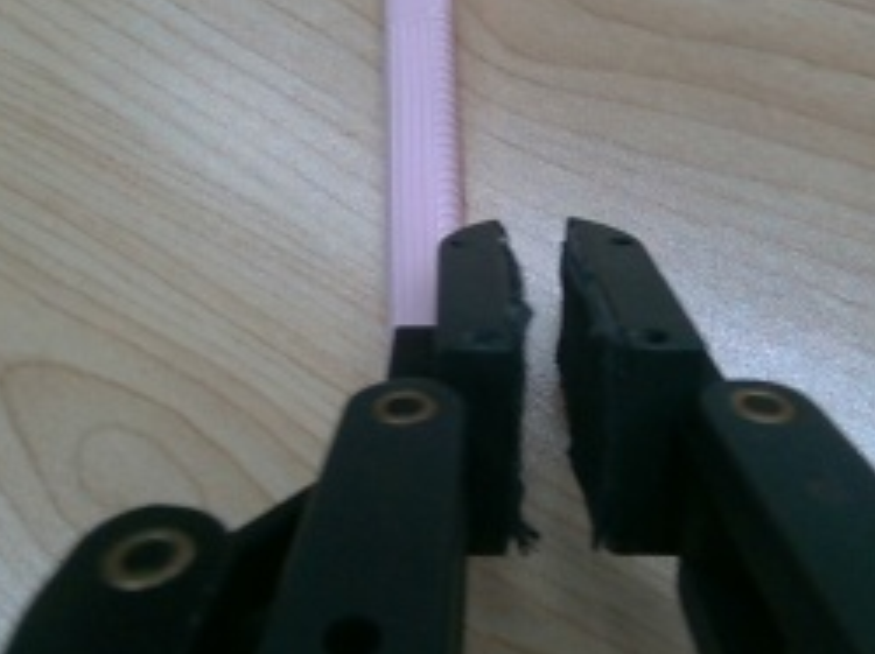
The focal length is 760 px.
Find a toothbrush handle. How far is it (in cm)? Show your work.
Pixel: (421, 50)
Opposite edges: (386, 73), (453, 72)
Size in pixels = sqrt((453 - 386)^2 + (73 - 72)^2) = 67 px
Actual size: about 1.2 cm
Depth = focal length * actual size / size in pixels = 760 * 1.2 / 67 = 13.6 cm
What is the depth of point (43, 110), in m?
0.147
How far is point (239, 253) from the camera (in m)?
0.132
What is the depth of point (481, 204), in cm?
13.0
